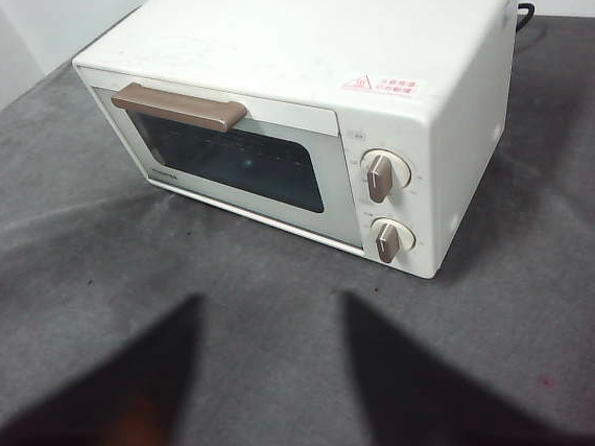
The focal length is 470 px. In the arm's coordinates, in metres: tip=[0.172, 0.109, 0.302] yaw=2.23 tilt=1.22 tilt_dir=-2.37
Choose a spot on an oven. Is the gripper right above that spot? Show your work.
Oven: at (292, 101)
Going straight down, the gripper lands: below the picture
Error right in the picture ≈ -0.005 m
Error up in the picture ≈ 0.222 m
Picture right, in the arm's axes = (cos(yaw), sin(yaw)) = (cos(2.23), sin(2.23)) = (-0.612, 0.790)
Picture up, in the arm's axes = (-sin(yaw), cos(yaw)) = (-0.790, -0.612)
Move = error right * picture right + error up * picture up = -0.005 * (-0.612, 0.790) + 0.222 * (-0.790, -0.612) = (-0.172, -0.140) m
Target = tip + move = (0.172, 0.109) + (-0.172, -0.140) = (0.000, -0.031) m
Distance to move = sqrt((-0.172)^2 + (-0.140)^2) = 0.222 m
Lined up (within 0.02 m)? 0.222 >= 0.02, so no
